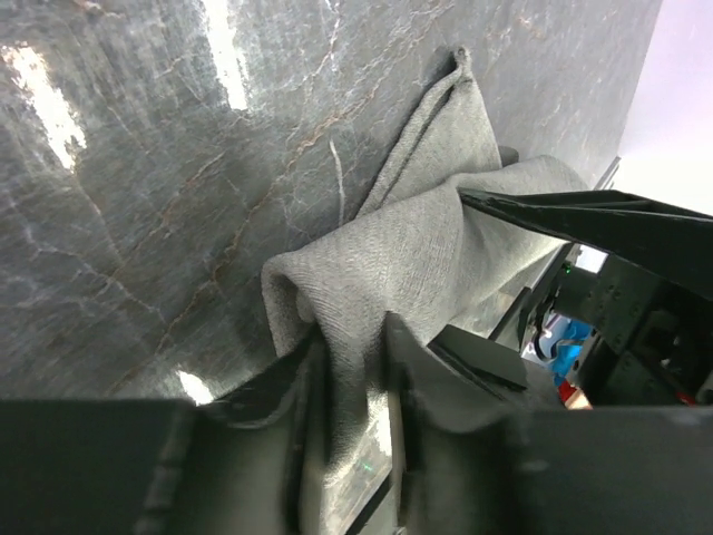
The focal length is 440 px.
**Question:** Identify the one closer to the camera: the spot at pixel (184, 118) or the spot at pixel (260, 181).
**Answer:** The spot at pixel (184, 118)

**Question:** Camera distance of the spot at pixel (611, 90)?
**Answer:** 46 cm

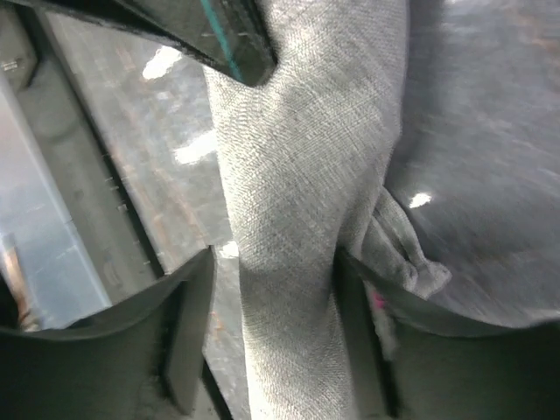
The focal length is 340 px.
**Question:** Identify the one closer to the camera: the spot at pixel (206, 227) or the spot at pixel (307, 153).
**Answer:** The spot at pixel (307, 153)

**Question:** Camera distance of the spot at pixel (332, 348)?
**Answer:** 13 cm

